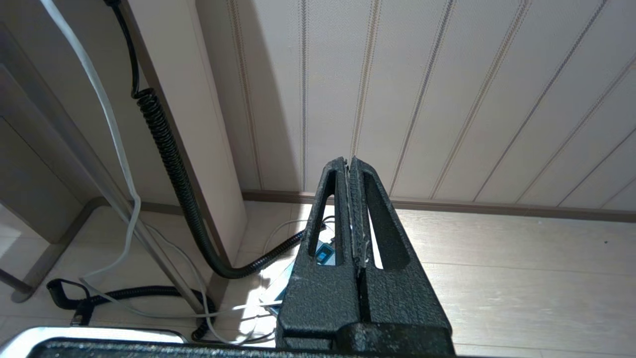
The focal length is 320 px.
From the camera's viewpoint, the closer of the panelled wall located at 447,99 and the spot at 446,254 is the panelled wall located at 447,99.
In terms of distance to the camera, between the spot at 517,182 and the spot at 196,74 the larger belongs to the spot at 517,182.
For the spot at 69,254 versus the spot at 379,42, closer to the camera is the spot at 379,42.
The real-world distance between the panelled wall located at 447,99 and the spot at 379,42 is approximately 183 mm.
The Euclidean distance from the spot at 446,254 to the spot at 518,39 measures 506 mm.
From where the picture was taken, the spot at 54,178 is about 820 mm away.
